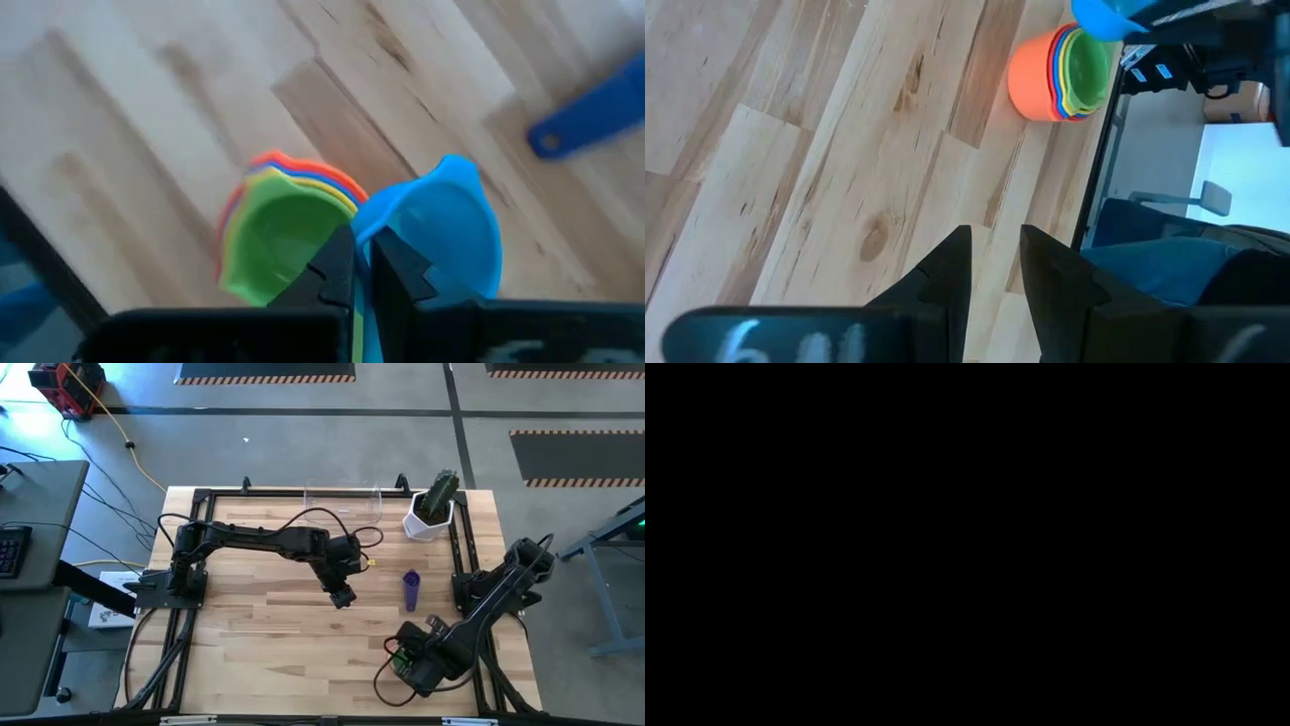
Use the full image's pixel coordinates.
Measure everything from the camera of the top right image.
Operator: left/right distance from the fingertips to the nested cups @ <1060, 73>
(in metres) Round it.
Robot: Looks like 0.06 m to the right.
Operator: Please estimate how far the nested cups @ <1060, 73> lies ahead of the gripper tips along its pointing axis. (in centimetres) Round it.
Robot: The nested cups @ <1060, 73> is 18 cm ahead.
